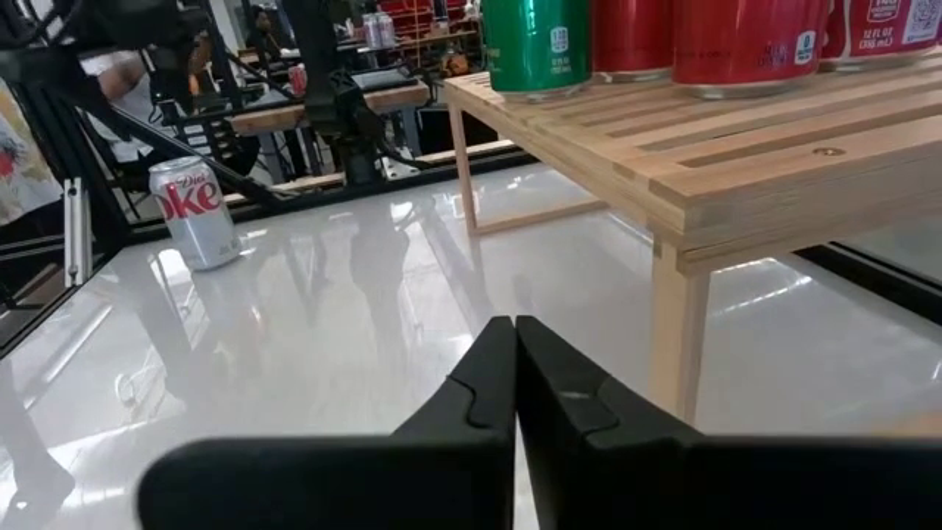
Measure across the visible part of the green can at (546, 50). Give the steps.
Actual size ≈ 6.2 cm
Edge pixels: (487, 50), (589, 50)
Size in the image = 589 − 487 = 102 px
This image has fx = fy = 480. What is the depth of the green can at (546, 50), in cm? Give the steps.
Distance from the camera = focal length × actual size ÷ size in the image = 480 × 6.2 ÷ 102 = 29.2 cm
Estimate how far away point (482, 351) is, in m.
0.086
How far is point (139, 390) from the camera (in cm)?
38.1
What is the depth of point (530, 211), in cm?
57.4
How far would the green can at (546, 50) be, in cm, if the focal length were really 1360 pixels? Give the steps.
Distance from the camera = focal length × actual size ÷ size in the image = 1360 × 6.2 ÷ 102 = 82.7 cm
